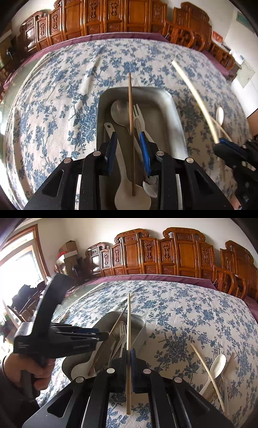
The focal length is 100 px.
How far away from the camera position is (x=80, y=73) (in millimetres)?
260

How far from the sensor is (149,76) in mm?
265

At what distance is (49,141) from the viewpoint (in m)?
0.153

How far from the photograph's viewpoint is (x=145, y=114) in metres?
0.199

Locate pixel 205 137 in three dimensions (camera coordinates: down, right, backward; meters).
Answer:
(0.065, 0.187, -0.180)

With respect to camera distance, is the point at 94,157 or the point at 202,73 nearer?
the point at 94,157

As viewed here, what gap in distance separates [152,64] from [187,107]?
180 mm

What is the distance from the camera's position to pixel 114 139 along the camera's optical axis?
104 mm

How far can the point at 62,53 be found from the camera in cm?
34.2

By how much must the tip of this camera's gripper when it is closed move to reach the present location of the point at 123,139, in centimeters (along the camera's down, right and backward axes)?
(1.7, -0.9, -4.1)

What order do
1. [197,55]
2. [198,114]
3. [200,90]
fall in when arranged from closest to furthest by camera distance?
[198,114] < [200,90] < [197,55]

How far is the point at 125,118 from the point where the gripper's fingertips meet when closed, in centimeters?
5.3

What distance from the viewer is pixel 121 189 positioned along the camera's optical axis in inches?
4.45

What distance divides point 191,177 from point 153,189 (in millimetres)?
113

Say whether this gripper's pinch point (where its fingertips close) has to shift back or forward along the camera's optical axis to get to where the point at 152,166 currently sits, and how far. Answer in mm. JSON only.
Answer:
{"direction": "back", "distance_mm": 66}

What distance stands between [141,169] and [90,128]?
0.393ft

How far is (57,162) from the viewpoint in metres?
0.134

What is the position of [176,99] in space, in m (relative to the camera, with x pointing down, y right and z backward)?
(-0.026, 0.121, -0.229)

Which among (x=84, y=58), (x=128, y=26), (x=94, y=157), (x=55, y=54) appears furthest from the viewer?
(x=128, y=26)

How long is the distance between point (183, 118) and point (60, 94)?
31.3 cm

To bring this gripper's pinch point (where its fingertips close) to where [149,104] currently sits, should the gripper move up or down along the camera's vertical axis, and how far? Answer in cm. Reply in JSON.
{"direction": "up", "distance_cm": 4.7}

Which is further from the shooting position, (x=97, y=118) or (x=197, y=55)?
(x=197, y=55)

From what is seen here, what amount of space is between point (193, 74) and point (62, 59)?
53.0 centimetres

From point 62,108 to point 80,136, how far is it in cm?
8.9

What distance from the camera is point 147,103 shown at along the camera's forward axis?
0.653 feet

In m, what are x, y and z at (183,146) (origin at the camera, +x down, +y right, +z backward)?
(0.053, 0.079, -0.120)

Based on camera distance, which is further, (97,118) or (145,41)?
(145,41)
